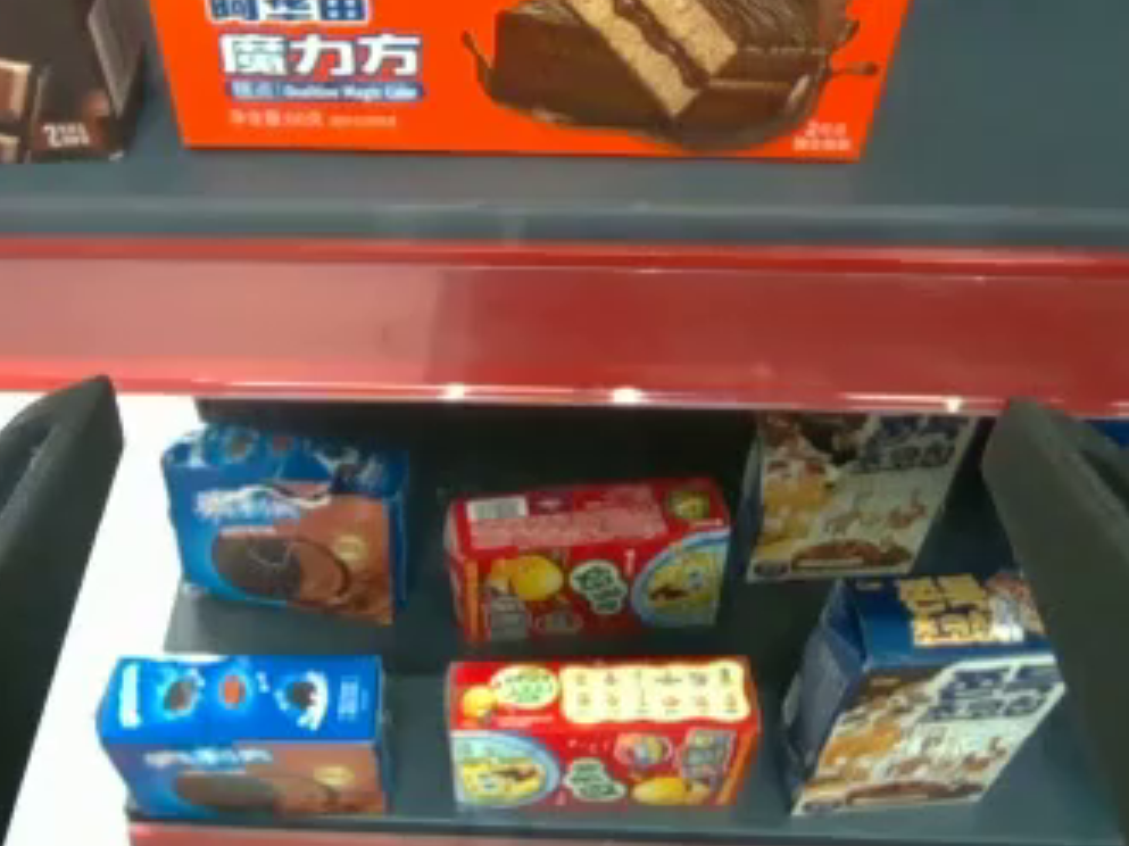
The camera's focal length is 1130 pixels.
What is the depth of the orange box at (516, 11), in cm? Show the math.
Real size ≈ 16.9 cm
Edge pixels: (155, 11), (902, 11)
Apparent size = 902 − 155 = 747 px
Distance from the camera = focal length × real size / apparent size = 1130 × 16.9 / 747 = 25.6 cm
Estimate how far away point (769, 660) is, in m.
0.661
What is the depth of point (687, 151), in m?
0.283
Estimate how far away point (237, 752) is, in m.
0.549
